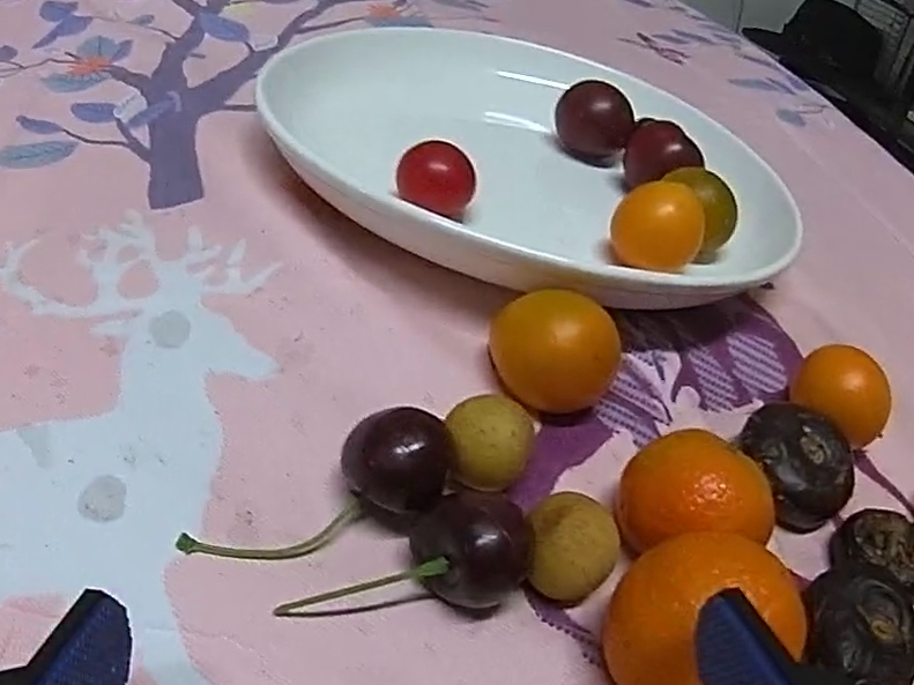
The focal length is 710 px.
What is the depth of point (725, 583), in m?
0.131
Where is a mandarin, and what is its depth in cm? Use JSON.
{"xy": [664, 626], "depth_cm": 13.1}
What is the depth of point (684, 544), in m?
0.141
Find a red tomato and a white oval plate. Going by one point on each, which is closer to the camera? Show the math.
Red tomato: pixel (436, 176), depth ≈ 25.4 cm
White oval plate: pixel (353, 106), depth ≈ 33.2 cm
Comparison: 25.4 < 33.2
Closer: red tomato
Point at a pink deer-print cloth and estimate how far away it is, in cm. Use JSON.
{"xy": [17, 395], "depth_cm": 18.7}
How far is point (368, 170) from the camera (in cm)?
29.4
